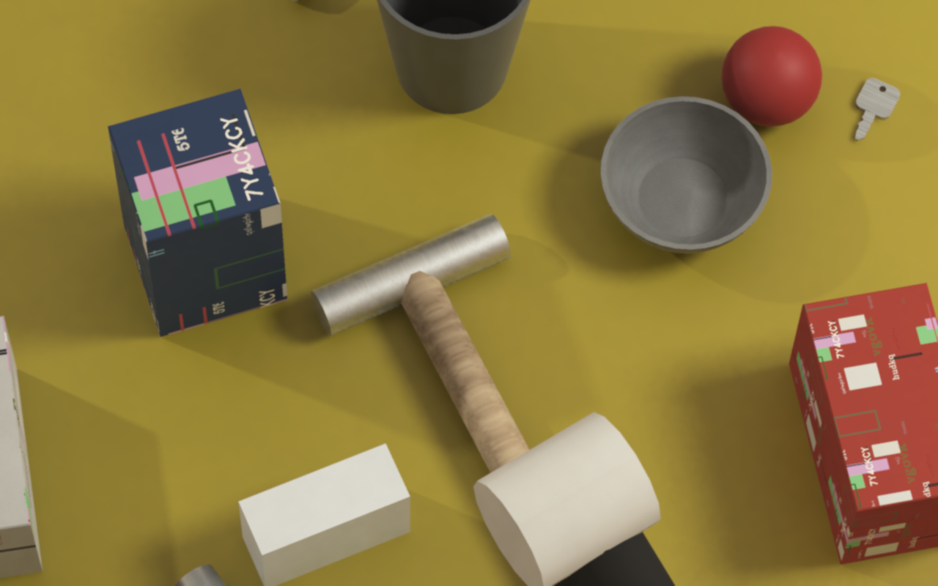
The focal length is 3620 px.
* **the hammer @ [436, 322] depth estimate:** 2.0m
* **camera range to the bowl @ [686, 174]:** 2.0m
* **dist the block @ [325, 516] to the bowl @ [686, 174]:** 0.3m
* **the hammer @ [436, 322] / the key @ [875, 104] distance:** 0.3m
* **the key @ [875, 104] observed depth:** 2.1m
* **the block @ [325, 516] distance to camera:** 1.9m
